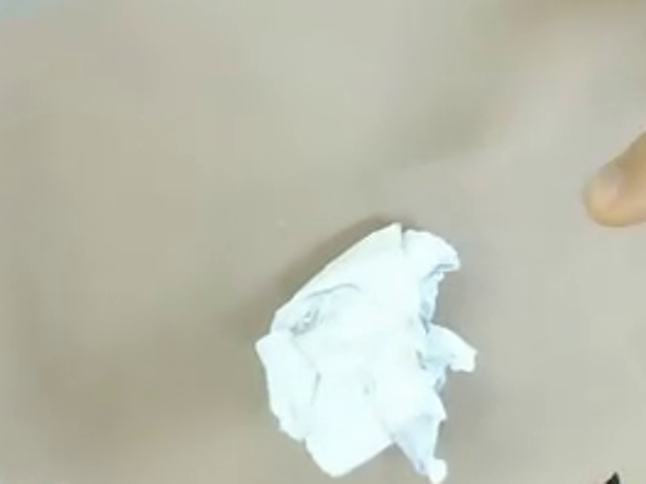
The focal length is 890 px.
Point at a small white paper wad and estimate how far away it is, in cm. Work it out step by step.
Position in the image: (370, 353)
Edge pixels: (333, 476), (400, 222)
Apparent size = sqrt((400 - 333)^2 + (476 - 222)^2) = 263 px
Real size ≈ 6.7 cm
Depth = focal length * real size / apparent size = 890 * 6.7 / 263 = 22.7 cm
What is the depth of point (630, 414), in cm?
26.4
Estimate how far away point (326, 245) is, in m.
0.24
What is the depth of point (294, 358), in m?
0.22
